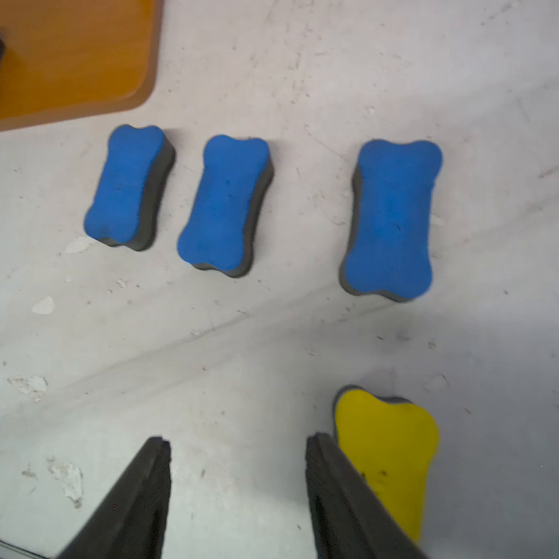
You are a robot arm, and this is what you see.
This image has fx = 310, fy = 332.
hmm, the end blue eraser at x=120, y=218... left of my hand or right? The answer is left.
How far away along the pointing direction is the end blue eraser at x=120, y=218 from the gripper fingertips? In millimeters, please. 111 mm along the approach axis.
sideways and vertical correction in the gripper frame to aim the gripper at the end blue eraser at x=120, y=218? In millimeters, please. It's 67 mm left and 34 mm up in the gripper's frame.
